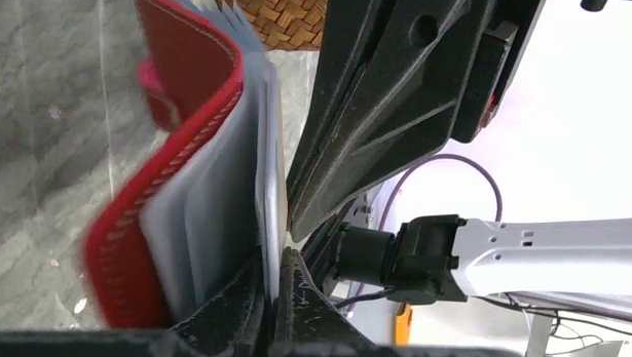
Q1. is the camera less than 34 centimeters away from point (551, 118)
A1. no

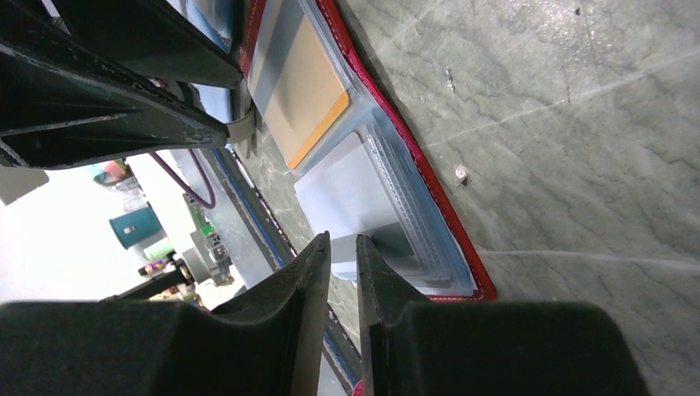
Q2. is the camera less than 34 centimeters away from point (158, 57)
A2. yes

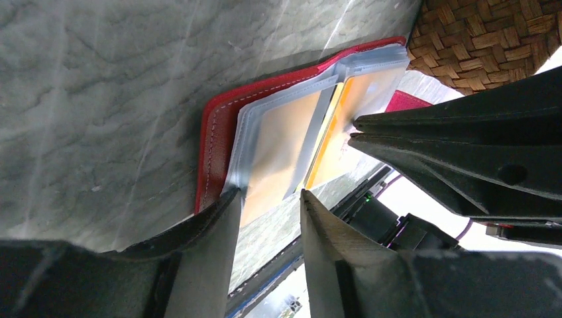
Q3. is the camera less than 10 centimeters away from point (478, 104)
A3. no

